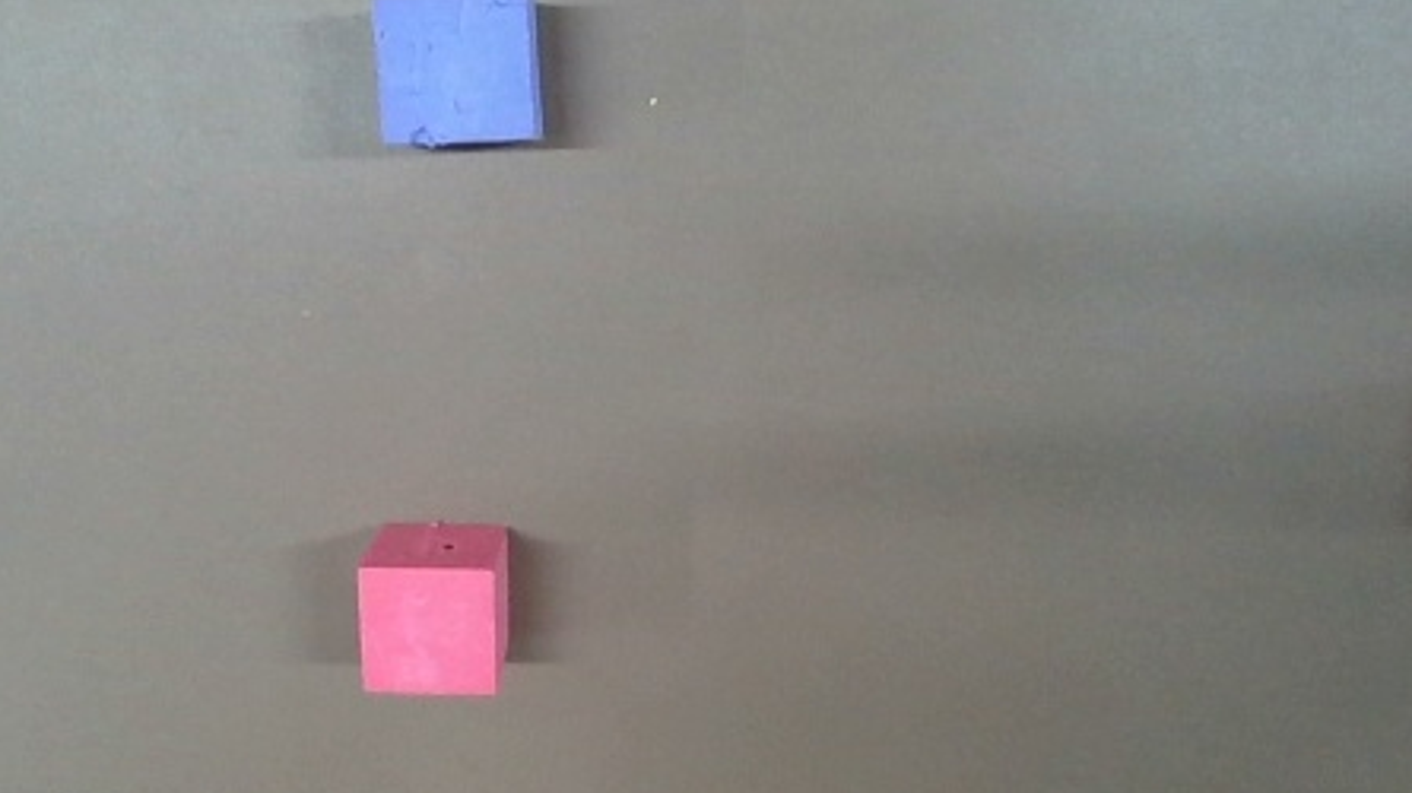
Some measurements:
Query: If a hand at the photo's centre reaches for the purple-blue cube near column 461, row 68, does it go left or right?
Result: left
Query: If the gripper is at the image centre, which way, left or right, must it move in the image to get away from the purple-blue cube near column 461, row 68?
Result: right
